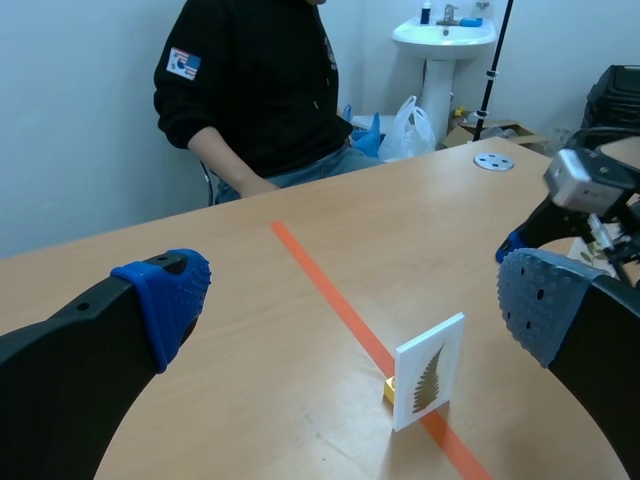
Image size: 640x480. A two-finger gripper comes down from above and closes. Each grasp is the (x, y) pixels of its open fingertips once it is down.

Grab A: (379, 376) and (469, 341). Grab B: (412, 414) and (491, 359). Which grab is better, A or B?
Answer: A

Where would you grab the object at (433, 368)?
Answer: [[402, 335], [455, 385]]

